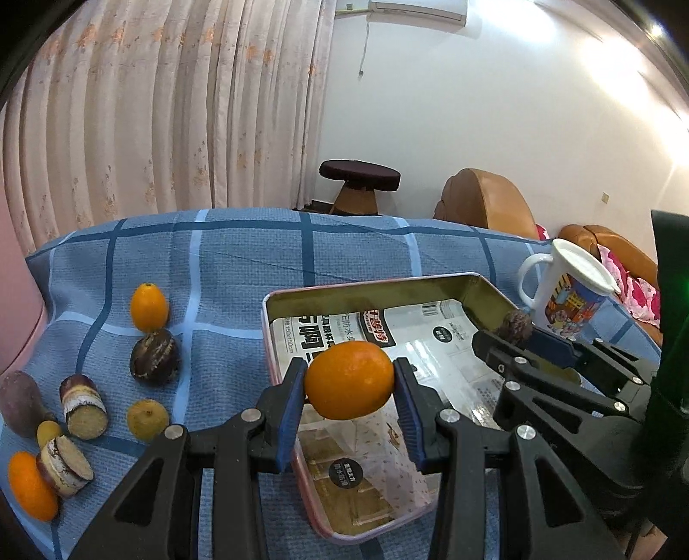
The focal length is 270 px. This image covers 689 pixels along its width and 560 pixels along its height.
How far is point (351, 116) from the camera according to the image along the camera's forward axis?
6.554ft

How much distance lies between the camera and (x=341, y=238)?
9.74 inches

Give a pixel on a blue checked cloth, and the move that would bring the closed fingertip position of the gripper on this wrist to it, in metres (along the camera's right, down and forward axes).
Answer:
(241,259), offset (-0.093, -0.068, 0.089)

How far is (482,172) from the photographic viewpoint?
3.860ft

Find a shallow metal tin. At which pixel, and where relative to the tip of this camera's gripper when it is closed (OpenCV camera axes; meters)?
(379,287), offset (0.026, -0.042, 0.076)

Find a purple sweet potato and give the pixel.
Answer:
(20, 403)

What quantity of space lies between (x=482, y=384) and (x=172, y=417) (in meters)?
0.226

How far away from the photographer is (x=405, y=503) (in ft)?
0.361

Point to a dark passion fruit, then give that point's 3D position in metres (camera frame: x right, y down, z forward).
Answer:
[154, 356], at (-0.125, 0.039, 0.135)

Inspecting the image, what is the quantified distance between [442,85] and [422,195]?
1.093 metres

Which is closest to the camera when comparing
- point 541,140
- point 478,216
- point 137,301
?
point 137,301

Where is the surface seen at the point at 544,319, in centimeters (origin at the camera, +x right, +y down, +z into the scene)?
(23.0, 2.7, 24.6)

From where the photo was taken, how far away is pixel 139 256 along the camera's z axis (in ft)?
0.640

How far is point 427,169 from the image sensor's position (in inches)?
83.28

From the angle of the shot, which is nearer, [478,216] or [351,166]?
[478,216]

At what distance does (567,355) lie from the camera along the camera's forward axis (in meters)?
0.127

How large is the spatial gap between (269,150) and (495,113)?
189.1 centimetres

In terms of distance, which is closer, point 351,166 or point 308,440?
point 308,440

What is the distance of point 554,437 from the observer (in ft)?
0.204

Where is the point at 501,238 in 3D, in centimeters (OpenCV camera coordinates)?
(20.6, -7.7, 30.4)

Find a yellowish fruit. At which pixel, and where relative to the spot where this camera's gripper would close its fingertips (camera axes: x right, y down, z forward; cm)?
(147, 419), offset (-11.3, 3.5, -2.4)

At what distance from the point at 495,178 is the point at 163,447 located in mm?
1527
